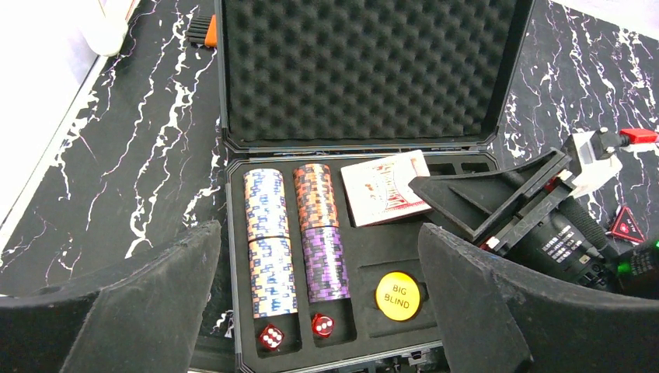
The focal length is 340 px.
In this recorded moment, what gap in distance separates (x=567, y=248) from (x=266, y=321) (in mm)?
257

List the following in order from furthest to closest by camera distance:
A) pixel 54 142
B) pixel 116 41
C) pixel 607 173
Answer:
1. pixel 116 41
2. pixel 54 142
3. pixel 607 173

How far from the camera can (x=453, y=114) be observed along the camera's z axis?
417 millimetres

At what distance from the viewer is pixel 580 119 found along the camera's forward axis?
563mm

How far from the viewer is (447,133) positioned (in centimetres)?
42.3

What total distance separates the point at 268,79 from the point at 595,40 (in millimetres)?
695

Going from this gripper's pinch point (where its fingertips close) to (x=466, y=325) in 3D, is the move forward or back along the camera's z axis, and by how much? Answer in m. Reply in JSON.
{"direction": "back", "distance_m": 0.049}

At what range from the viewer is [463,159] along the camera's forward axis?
1.345 feet

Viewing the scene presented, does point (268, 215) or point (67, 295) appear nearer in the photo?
point (67, 295)

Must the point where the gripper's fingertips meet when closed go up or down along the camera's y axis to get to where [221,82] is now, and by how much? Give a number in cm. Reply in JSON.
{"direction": "up", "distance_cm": 11.6}

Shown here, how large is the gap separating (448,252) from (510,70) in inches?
14.38

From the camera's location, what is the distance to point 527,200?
265mm

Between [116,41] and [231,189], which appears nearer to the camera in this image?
[231,189]

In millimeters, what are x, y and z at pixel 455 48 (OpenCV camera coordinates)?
(151, -161, 381)

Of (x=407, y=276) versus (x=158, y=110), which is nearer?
(x=407, y=276)

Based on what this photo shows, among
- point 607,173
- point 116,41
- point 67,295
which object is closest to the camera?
point 67,295

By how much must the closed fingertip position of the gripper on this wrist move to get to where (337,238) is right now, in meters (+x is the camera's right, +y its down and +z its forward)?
(0.016, 0.030, 0.174)

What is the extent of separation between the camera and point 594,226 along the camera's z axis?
25.9 cm

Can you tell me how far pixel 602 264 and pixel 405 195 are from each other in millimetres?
174

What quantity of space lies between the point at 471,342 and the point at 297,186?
0.26m

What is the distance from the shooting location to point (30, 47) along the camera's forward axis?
0.32 meters

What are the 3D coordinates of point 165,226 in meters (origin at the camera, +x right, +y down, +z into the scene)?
(-0.167, 0.039, 0.354)

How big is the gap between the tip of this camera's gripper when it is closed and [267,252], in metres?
0.16

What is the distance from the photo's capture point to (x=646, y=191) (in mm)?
539

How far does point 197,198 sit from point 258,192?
0.306 ft

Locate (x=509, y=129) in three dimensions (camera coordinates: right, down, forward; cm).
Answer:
(28.8, -9.4, 51.7)

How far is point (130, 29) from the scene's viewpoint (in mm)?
427
